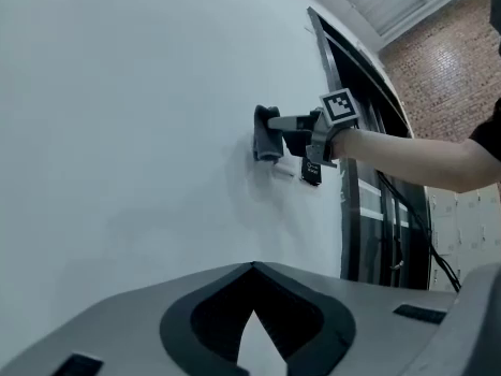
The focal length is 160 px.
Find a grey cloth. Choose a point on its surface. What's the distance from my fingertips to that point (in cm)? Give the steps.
Where the fingertips would meet: pixel (266, 250), depth ~ 11.0 cm
Grey cloth: pixel (267, 142), depth ~ 34.1 cm
Forward = object depth - fingertip depth = 34.1 - 11.0 = 23.1 cm
Right of the fingertips ~ 1.8 cm
Down from the fingertips ~ -12.5 cm
Total distance = sqrt(forward**2 + right**2 + down**2) = sqrt(23.1**2 + 1.8**2 + (-12.5)**2) = 26.3 cm
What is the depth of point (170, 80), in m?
0.336
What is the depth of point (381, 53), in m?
2.806
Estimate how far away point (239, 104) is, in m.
0.412
